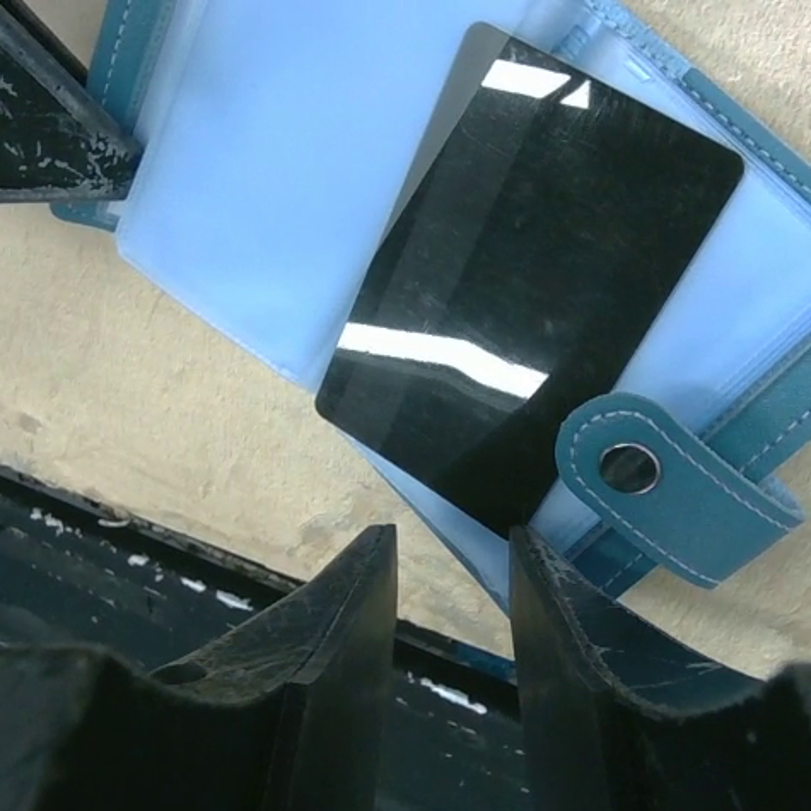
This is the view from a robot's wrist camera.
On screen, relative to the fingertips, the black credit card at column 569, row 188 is higher.
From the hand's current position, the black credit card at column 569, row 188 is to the right.
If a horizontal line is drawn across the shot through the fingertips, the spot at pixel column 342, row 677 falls below it.
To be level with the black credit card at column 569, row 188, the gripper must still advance 3.4 centimeters.
